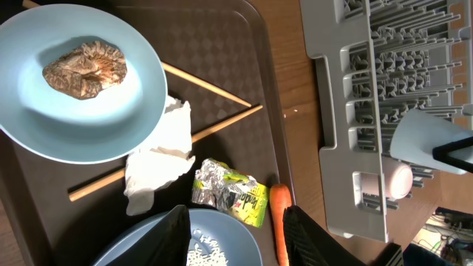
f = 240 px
Q: The large blue bowl @ (76,131) sideways from the fingers: how far? Roughly is fine.
A: left 14 centimeters
Q: What's the offset between my fingertips and the brown tray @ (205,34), per axis of my own frame? Roughly is fine.
A: left 4 centimeters, then up 5 centimeters, then forward 24 centimeters
Q: Give me the fingertip distance to the carrot. Roughly is fine.
A: 25 centimeters
Q: Given the gripper's current pointing direction, how far ahead of the fingertips is the large blue bowl @ (76,131)? Roughly is fine.
A: 12 centimeters
